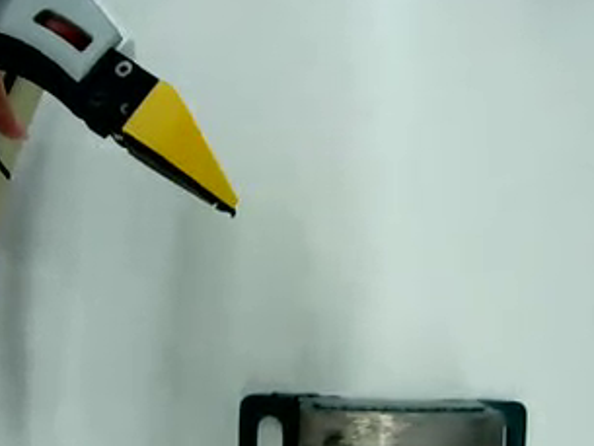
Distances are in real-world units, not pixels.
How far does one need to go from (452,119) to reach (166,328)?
196 millimetres

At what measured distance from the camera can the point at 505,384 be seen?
172 millimetres

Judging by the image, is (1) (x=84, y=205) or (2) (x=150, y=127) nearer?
(2) (x=150, y=127)

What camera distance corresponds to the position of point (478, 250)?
0.198m

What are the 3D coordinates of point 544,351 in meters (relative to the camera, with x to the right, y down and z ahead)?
(0.126, 0.062, 0.176)

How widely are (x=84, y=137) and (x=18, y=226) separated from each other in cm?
7.1

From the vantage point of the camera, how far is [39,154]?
9.55 inches

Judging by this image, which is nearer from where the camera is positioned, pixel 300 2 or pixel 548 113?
pixel 548 113

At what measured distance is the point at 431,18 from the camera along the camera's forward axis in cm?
26.4

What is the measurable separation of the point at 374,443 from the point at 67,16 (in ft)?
0.597

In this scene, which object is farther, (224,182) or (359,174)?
(359,174)

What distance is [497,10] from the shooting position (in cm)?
27.0

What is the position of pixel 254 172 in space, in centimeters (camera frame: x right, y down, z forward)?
(-2.3, -2.8, 22.1)

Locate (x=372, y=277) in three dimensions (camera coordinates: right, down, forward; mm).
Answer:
(37, 26, 196)

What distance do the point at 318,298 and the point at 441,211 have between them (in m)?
0.079

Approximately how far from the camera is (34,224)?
0.730ft

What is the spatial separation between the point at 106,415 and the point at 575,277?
0.263 m

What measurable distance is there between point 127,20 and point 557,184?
329 mm

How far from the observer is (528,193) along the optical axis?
209 mm

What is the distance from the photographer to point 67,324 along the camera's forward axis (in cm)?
19.8

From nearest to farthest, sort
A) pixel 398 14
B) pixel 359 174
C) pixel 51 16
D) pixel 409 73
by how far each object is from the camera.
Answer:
pixel 51 16, pixel 359 174, pixel 409 73, pixel 398 14

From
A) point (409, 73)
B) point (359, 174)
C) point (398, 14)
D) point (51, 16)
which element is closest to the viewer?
point (51, 16)

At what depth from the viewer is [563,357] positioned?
174mm
